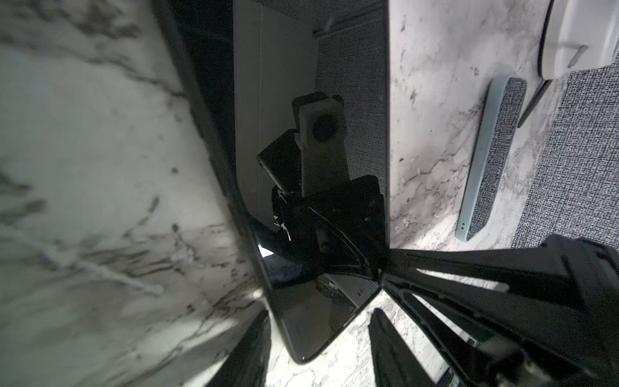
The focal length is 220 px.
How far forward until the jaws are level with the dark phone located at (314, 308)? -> 0.5 in
